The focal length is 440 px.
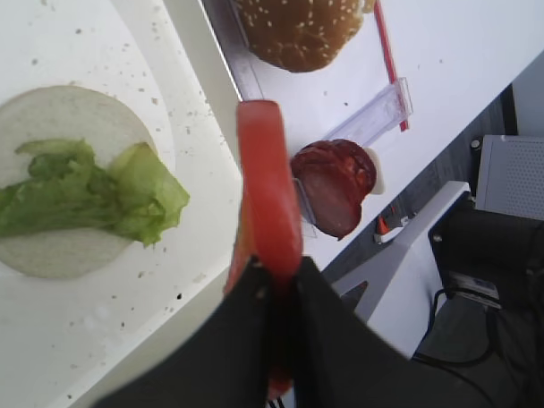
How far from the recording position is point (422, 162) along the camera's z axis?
1.487ft

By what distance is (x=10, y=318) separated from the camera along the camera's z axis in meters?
0.229

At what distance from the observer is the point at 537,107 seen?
1.690m

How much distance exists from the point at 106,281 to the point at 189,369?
0.208m

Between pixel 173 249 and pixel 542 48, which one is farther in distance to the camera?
pixel 542 48

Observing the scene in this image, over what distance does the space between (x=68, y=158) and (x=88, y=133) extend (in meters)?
0.017

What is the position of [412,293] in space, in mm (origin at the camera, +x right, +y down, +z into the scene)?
(145, 91, 456)

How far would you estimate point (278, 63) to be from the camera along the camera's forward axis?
0.256m

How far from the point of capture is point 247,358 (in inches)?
2.79

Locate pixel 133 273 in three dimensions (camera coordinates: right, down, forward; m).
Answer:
(-0.083, 0.042, 0.268)

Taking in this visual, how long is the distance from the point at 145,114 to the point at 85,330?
0.128 meters

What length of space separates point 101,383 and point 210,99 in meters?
0.183

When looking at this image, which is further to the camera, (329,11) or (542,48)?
(542,48)

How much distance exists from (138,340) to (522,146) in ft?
5.661

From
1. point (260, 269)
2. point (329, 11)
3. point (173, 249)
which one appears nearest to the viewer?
point (260, 269)

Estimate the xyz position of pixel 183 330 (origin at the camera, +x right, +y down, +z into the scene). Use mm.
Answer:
(-57, 81, 288)

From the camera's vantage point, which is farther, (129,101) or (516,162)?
(516,162)

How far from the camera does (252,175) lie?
107 millimetres

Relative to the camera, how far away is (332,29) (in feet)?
0.742

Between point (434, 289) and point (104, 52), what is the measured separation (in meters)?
0.384

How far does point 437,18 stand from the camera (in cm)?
42.5

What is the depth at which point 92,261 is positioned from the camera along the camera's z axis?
237mm

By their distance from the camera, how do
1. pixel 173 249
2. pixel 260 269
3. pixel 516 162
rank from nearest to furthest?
pixel 260 269 → pixel 173 249 → pixel 516 162
